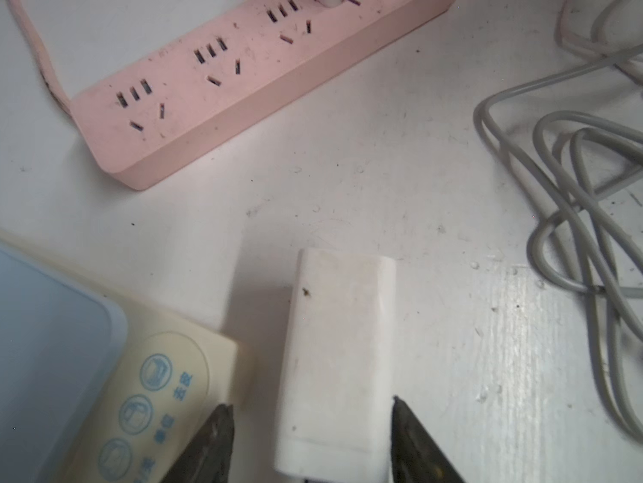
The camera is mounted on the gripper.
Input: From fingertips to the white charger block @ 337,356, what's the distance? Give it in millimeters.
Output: The fingertips are 31 mm from the white charger block @ 337,356.
